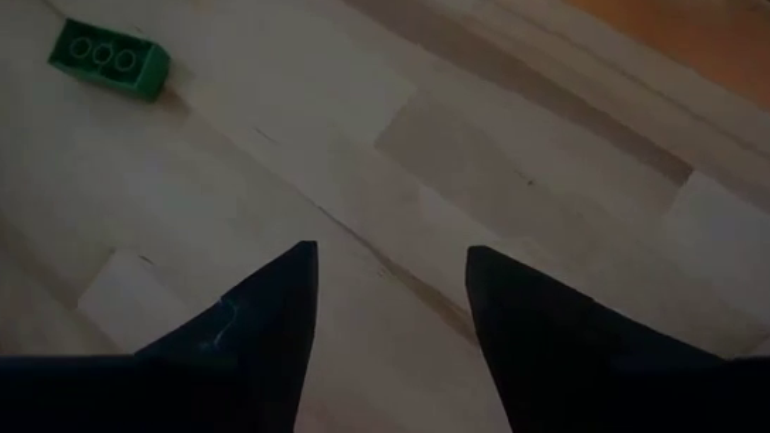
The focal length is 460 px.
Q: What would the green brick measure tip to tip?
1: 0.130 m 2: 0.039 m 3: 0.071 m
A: 3
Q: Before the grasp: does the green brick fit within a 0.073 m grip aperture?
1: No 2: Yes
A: 2
